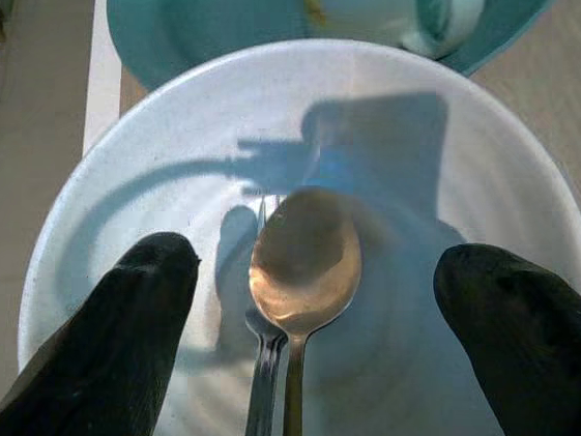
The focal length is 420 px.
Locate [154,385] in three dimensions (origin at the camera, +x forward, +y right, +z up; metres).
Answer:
(0.075, -0.025, -0.030)

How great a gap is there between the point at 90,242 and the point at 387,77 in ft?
0.37

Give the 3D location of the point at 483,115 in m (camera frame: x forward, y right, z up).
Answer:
(0.119, 0.055, 0.029)

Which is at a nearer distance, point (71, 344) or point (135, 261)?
point (71, 344)

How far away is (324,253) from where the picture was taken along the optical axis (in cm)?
14.3

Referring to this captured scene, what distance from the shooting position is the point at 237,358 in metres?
0.15

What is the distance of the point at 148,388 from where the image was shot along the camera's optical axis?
0.07 m

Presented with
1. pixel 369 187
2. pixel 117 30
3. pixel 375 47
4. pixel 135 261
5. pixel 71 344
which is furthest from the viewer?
pixel 117 30

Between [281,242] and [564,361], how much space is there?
98 mm

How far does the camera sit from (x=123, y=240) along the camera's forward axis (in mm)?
148

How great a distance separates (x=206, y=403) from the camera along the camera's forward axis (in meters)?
0.15

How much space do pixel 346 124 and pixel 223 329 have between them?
88 mm

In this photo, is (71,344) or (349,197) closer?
(71,344)

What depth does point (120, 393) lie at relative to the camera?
6.2 cm

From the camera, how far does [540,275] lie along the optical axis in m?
0.07

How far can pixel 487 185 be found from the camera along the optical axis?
12.7 centimetres

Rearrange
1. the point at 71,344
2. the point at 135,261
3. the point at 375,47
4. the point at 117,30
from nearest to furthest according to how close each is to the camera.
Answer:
the point at 71,344 → the point at 135,261 → the point at 375,47 → the point at 117,30

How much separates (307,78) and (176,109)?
45 mm

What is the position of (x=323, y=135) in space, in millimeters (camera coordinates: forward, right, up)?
(154, 12, 30)

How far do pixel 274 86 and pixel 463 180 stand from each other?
6.9 cm

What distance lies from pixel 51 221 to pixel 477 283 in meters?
0.12

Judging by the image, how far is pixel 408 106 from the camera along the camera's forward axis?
134mm
